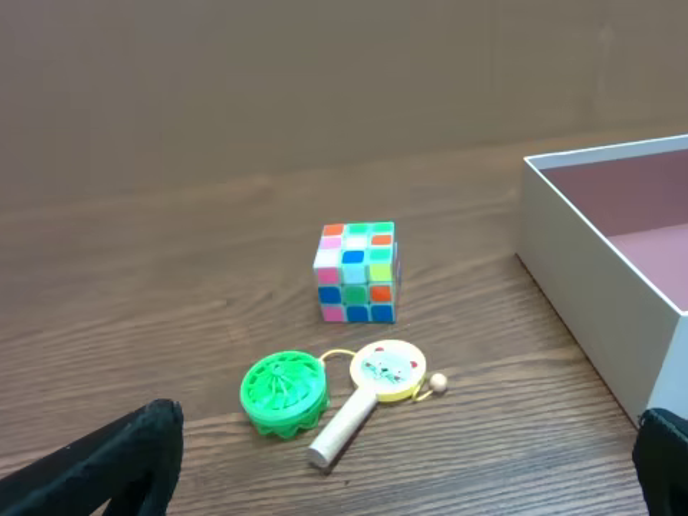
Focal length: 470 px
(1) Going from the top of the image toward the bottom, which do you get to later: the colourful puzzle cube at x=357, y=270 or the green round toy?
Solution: The green round toy
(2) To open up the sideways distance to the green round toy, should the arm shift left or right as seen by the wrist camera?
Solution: Right
